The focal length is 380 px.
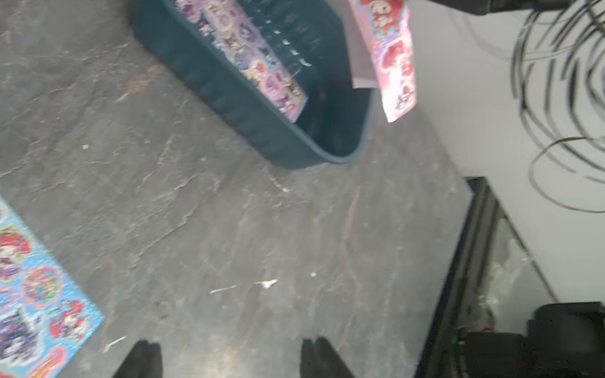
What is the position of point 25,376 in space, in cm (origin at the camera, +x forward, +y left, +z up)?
(19.4, 15.3, -9.7)

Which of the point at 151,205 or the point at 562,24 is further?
the point at 562,24

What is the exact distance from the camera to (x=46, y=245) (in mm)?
212

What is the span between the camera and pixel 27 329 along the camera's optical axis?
197 millimetres

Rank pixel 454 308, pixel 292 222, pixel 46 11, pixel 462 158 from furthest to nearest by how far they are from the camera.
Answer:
pixel 462 158
pixel 454 308
pixel 292 222
pixel 46 11

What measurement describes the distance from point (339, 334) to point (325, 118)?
20.1 centimetres

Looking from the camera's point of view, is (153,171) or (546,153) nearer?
(153,171)

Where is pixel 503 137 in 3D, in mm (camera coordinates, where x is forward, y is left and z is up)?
(661, -305, 81)

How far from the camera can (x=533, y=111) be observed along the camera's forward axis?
621mm

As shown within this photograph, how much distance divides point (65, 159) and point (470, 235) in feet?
1.814

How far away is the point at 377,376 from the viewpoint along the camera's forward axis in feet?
1.328

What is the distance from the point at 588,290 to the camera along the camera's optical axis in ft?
2.436

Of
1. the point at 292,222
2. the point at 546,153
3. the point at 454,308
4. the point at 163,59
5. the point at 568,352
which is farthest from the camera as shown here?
the point at 546,153

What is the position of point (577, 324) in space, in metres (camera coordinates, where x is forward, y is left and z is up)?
(0.423, -0.247, -0.113)

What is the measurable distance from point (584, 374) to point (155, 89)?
0.439 meters

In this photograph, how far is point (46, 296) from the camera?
20.8cm

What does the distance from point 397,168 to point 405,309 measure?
16.4cm

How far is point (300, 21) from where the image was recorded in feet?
1.322

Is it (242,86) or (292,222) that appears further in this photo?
(292,222)

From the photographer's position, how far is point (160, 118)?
0.944 ft

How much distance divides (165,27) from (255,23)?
0.508 feet

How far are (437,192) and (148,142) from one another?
438 millimetres

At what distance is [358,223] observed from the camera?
1.450ft
